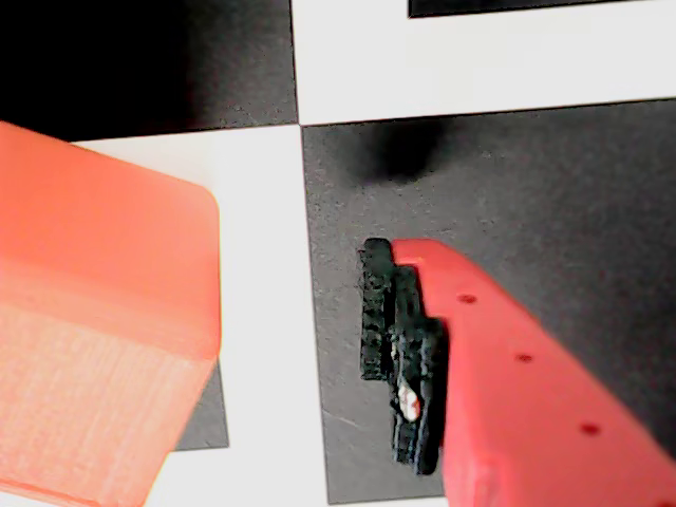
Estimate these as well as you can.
What distance separates the spot at pixel (x=412, y=232) from the camera?
A. 12.6 centimetres B. 18.7 centimetres C. 8.4 centimetres
-> A
What distance separates the spot at pixel (x=461, y=213) from the camera?
A. 8.6 centimetres B. 12.5 centimetres C. 18.3 centimetres
-> B
What distance separates the spot at pixel (x=271, y=64) from the camera?
A. 24.4 centimetres B. 16.5 centimetres C. 11.2 centimetres D. 35.9 centimetres
-> C
What distance separates the spot at pixel (x=376, y=79) from the camera?
A. 5.6 centimetres B. 11.4 centimetres C. 23.2 centimetres
-> B
What distance separates the spot at pixel (x=221, y=146) from the camera?
A. 7.5 centimetres B. 4.8 centimetres C. 11.6 centimetres
-> C
What distance separates the spot at pixel (x=607, y=319) from the camera?
A. 13.8 centimetres B. 20.9 centimetres
-> A
What distance separates the spot at pixel (x=200, y=48) from the camera?
A. 11.0 centimetres B. 18.6 centimetres
-> A
How far do you reckon the spot at pixel (x=607, y=319) is from the spot at pixel (x=221, y=146)?
A. 4.2 centimetres B. 2.1 centimetres C. 8.3 centimetres
-> C
